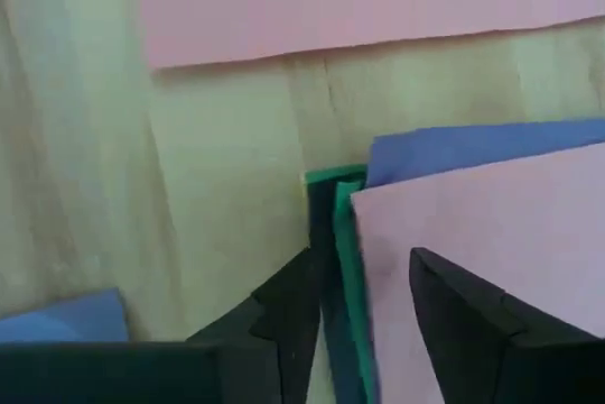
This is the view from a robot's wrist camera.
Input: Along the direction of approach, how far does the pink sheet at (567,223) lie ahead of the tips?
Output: Estimated 3.3 centimeters.
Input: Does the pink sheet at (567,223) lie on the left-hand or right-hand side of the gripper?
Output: Should be right.
